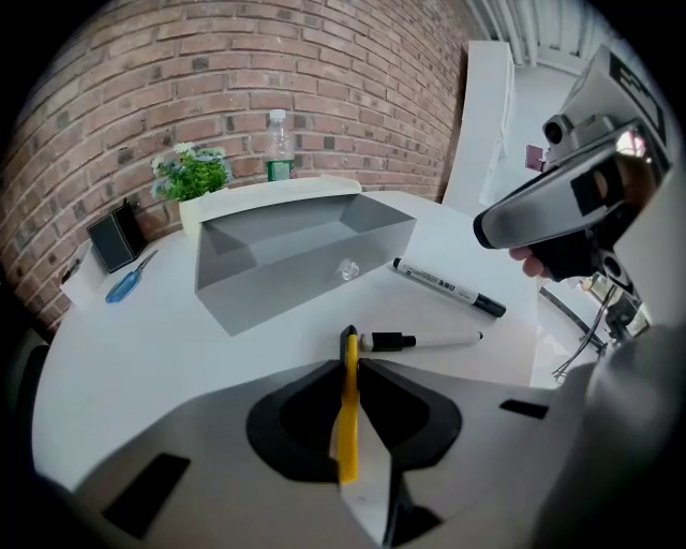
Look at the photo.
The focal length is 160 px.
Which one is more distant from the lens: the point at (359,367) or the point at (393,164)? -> The point at (393,164)
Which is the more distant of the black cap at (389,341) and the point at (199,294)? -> The black cap at (389,341)
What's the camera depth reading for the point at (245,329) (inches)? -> 4.9 inches
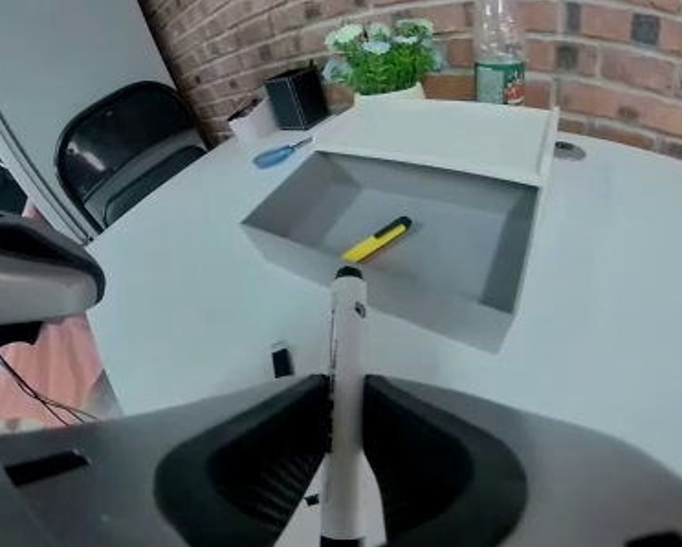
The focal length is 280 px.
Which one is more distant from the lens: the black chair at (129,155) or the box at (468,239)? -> The black chair
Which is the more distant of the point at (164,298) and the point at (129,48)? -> The point at (129,48)
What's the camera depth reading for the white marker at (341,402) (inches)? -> 4.5 inches
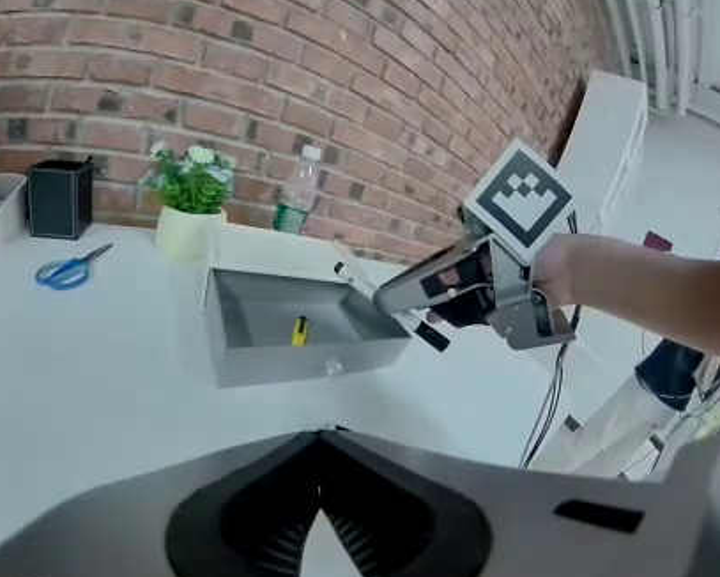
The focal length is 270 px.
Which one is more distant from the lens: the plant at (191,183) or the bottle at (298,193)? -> The bottle
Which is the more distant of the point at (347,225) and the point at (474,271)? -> The point at (347,225)
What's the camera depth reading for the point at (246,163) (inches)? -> 19.1 inches
